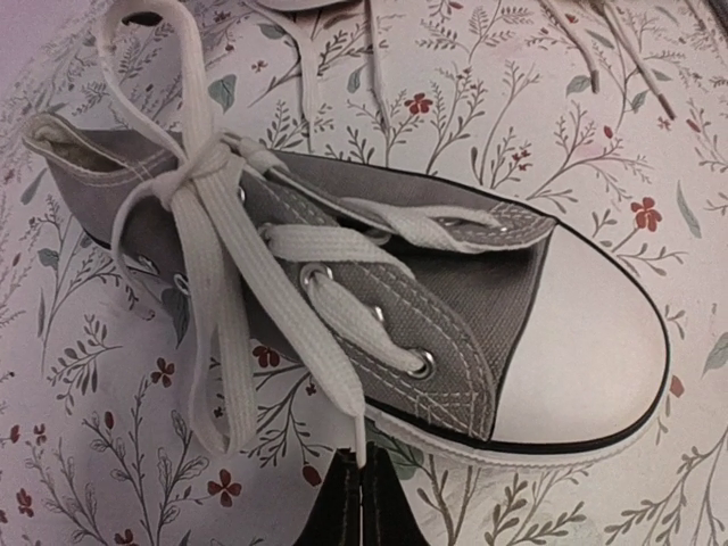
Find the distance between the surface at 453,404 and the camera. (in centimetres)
Estimated at 9.2 centimetres.
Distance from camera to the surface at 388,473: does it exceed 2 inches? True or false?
true
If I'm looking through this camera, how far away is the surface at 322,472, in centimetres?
That's 12.6 centimetres.
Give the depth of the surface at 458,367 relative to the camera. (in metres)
Somewhere near 0.088 metres.
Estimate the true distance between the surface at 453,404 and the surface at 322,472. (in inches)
Estimated: 2.5 inches.
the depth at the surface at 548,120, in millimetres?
Around 169 millimetres.
